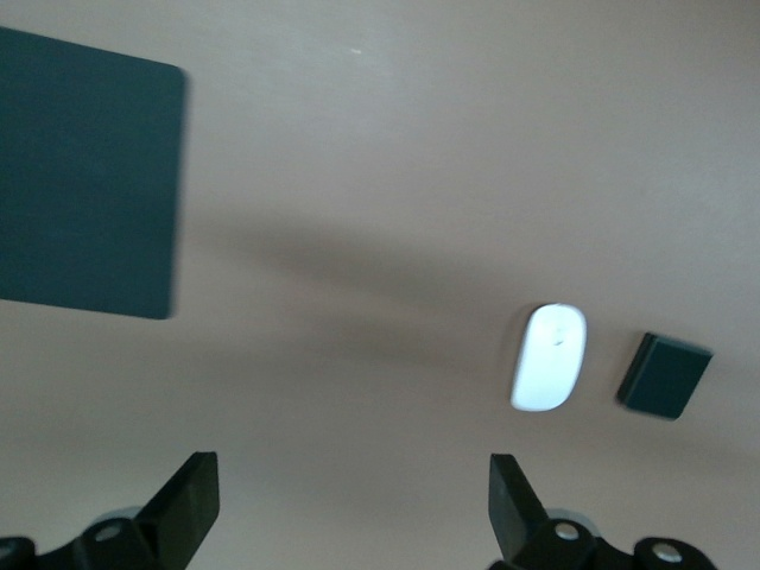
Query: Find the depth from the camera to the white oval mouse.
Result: about 43.8cm
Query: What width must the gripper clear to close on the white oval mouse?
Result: about 6.2cm
